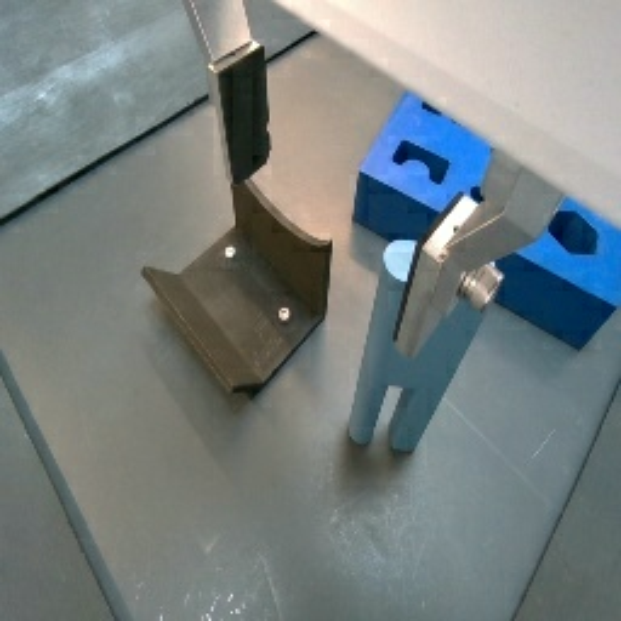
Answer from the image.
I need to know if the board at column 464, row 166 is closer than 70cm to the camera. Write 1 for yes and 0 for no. 1
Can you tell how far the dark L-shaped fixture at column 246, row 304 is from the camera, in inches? 13.4in.
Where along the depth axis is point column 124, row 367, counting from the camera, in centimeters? 31.7cm.
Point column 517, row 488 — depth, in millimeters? 278mm.
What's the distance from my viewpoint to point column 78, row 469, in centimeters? 27.9cm.
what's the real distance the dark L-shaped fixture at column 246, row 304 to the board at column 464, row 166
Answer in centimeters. 23.0cm.
